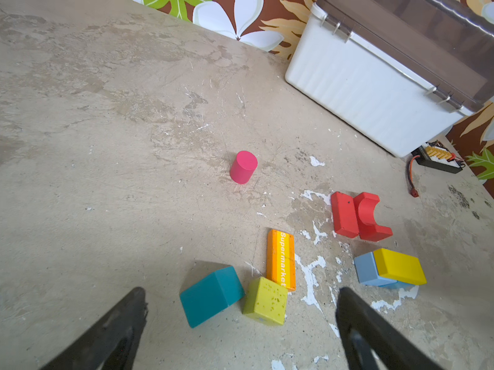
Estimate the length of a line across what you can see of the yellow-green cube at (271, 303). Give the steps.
Physical size ≈ 3.7 cm
Endpoints: (246, 295), (286, 308)
Size in pixels = √((286 - 246)² + (308 - 295)²) = 42 px
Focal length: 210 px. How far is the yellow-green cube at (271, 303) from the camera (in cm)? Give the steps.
Depth = focal length · physical size / size in pixels = 210 · 3.7 / 42 = 18.5 cm
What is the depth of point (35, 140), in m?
0.220
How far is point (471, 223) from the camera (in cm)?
42.8
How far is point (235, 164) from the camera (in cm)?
26.6
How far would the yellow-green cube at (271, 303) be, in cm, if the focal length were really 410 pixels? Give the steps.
Depth = focal length · physical size / size in pixels = 410 · 3.7 / 42 = 36.1 cm
